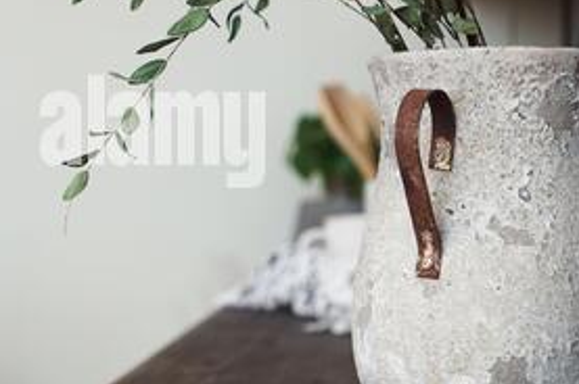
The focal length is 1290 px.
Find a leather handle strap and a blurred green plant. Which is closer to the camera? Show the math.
Leather handle strap: at (417, 168), depth ≈ 89.8 cm
Blurred green plant: at (322, 159), depth ≈ 185.5 cm
Comparison: 89.8 < 185.5
Closer to the camera: leather handle strap
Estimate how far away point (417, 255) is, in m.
0.924
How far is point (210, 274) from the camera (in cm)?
203.0
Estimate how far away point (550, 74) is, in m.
0.918
